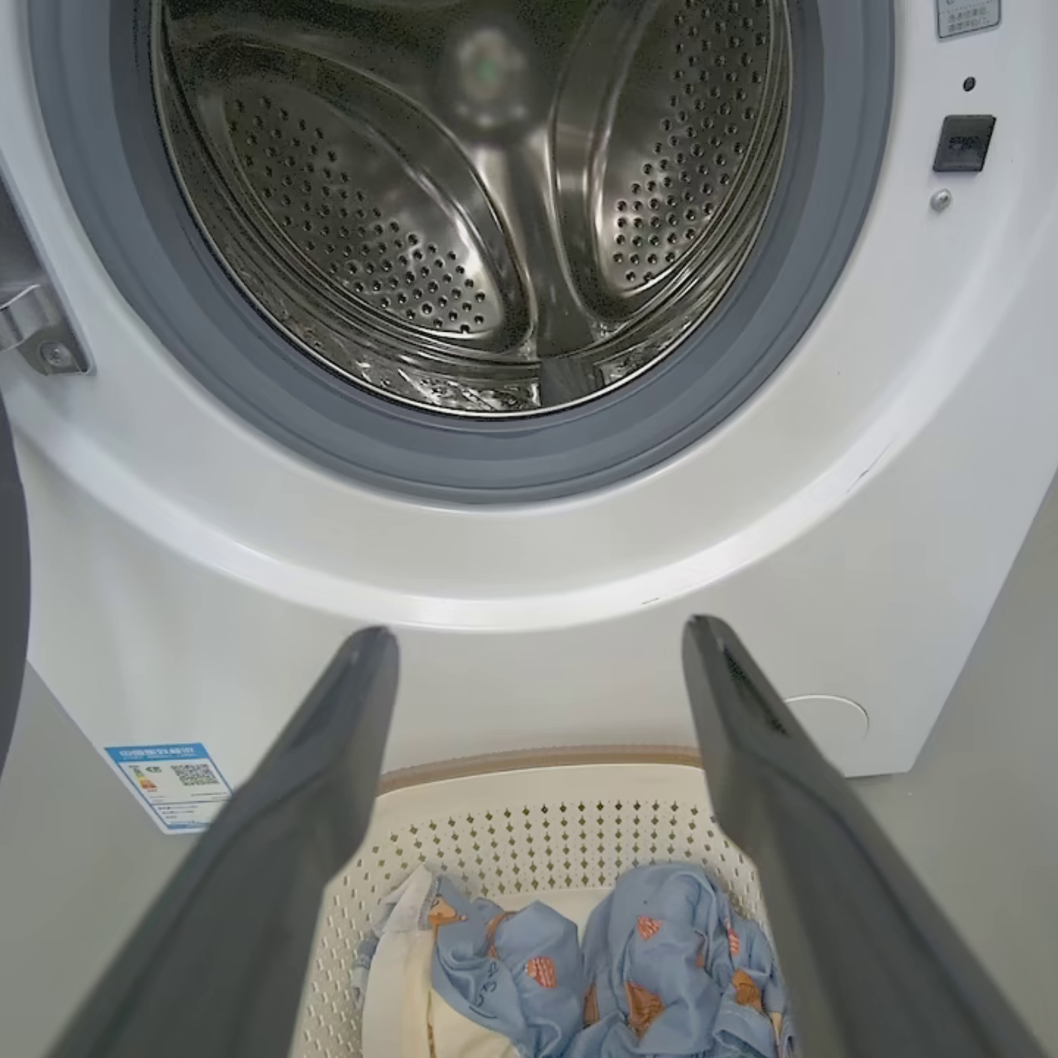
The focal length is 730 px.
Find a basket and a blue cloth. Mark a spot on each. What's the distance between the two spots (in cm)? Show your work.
Basket: at (534, 832), depth ≈ 47.5 cm
Blue cloth: at (507, 957), depth ≈ 42.9 cm
Difference across the image ≈ 5.7 cm
Depth difference = 47.5 - 42.9 = 4.6 cm
Straight-line distance = √(difference across the image² + depth difference²) = √(5.7² + 4.6²) = 7.3 cm
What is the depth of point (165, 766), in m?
0.474
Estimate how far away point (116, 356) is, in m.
0.318
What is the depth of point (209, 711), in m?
0.442
